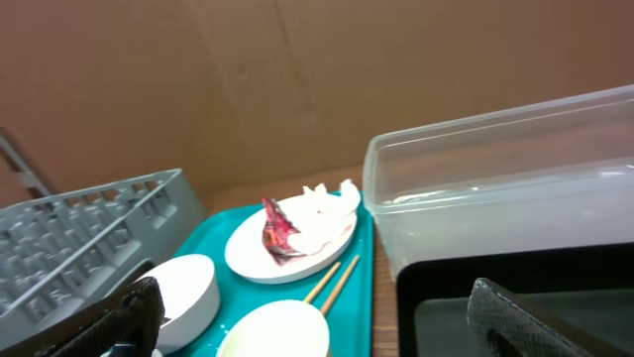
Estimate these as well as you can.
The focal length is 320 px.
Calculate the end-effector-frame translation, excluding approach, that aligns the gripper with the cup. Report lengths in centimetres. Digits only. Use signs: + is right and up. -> [-2.7, -12.6]
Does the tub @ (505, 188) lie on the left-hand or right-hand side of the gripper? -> right
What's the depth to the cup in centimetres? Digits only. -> 23.0
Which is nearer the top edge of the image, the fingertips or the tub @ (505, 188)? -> the tub @ (505, 188)
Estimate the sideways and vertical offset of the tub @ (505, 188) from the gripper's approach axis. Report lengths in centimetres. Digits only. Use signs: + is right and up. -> [15.1, -4.3]
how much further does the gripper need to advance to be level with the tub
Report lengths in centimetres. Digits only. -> 15.6
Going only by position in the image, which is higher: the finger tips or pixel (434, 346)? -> the finger tips
